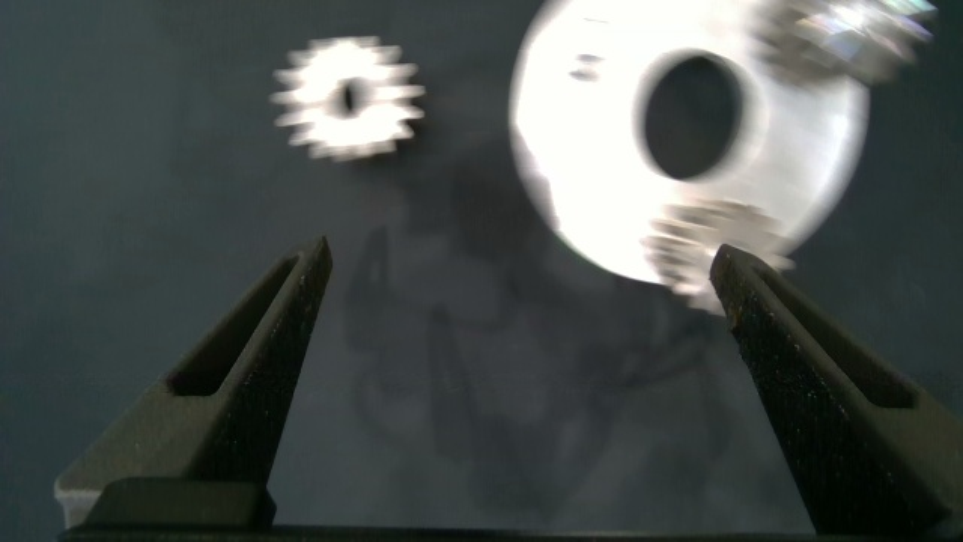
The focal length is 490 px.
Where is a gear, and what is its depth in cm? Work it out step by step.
Pixel: (349, 97)
Endpoints: (342, 38), (355, 157)
Apparent size = sqrt((355 - 342)^2 + (157 - 38)^2) = 120 px
Real size: about 4.1 cm
Depth = focal length * real size / apparent size = 490 * 4.1 / 120 = 16.7 cm
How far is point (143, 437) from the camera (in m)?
0.07
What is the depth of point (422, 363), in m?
0.22
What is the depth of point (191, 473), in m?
0.06
